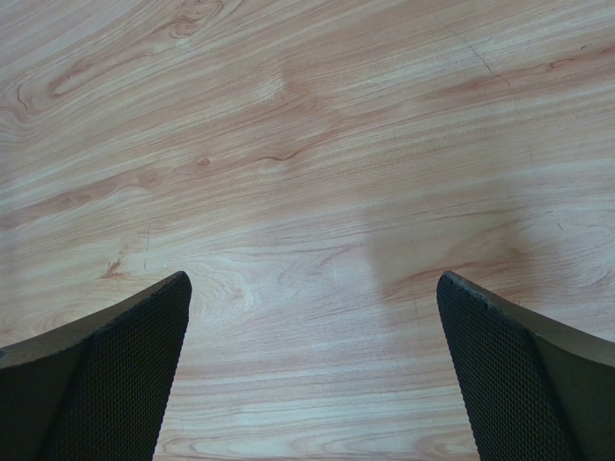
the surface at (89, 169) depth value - 32.1 centimetres.
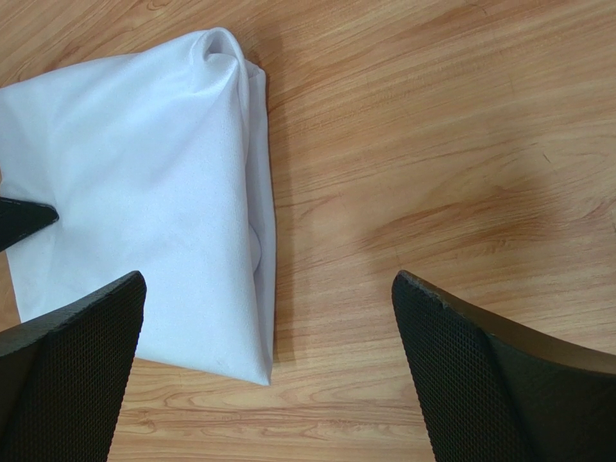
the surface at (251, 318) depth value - 24.3 centimetres.
